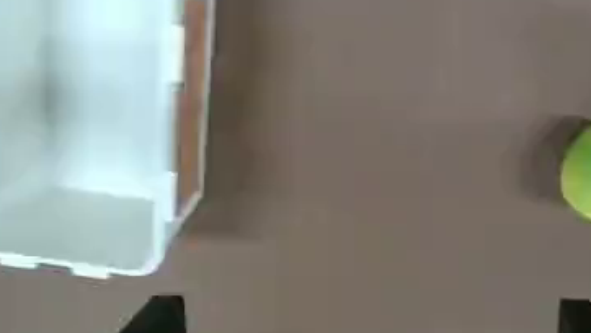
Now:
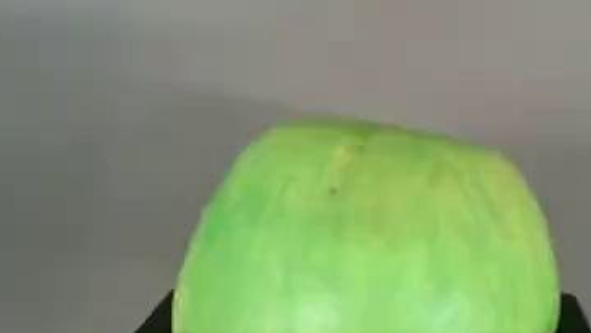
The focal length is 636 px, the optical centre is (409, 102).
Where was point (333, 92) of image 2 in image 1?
[547, 68]
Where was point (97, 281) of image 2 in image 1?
[416, 181]
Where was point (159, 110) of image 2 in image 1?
[450, 85]
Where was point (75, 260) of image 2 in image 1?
[404, 171]
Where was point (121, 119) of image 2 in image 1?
[429, 92]
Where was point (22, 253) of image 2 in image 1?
[374, 169]
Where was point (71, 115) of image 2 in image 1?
[400, 92]
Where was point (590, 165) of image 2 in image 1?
out of view
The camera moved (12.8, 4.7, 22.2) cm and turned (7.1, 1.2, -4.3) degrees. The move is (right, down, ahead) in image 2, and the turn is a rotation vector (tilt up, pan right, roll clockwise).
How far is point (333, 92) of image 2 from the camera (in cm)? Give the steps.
Match in image 1: (547, 68)
Lens distortion: small
Corrected for the turn = (547, 68) rotated by (-7.1, -1.2, 4.3) degrees = (533, 157)
Shift in x = 533 - 333 = 200 px
Pixels from centre = 533 - 409 = 124 px
Depth = (focal length * move right - pixels from centre * move ahead) / shift = (636 * 12.8 - 124 * 22.2) / 200 = (8140.8 - 2752.8) / 200 = 5388 / 200 = 26.9 cm
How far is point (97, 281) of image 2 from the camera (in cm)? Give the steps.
Match in image 1: (416, 181)
Lens distortion: small
Corrected for the turn = (416, 181) rotated by (-7.1, -1.2, 4.3) degrees = (394, 262)
Shift in x = 394 - 97 = 297 px
Pixels from centre = 394 - 409 = -15 px
Depth = (focal length * move right - pixels from centre * move ahead) / shift = (636 * 12.8 - (-15) * 22.2) / 297 = (8140.8 - (-333)) / 297 = 8473.8 / 297 = 28.5 cm
